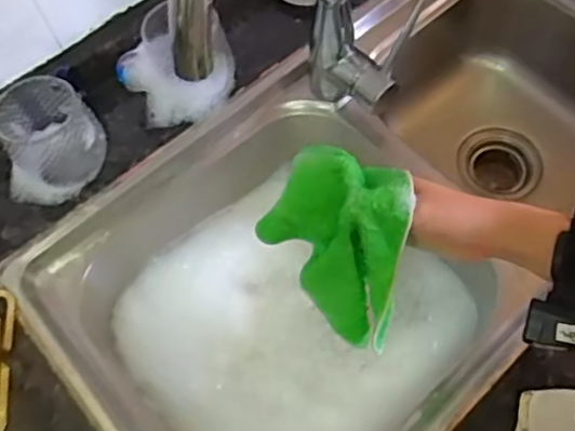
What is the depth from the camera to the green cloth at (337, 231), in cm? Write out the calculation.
Edges: (393, 168), (352, 346)
True size parallel to the image plane ≈ 15.1 cm
Size in pixels = √((393 − 352)² + (346 − 168)²) = 183 px
Focal length ≈ 680 px
Depth = focal length × true size / size in pixels = 680 × 15.1 / 183 = 56.1 cm
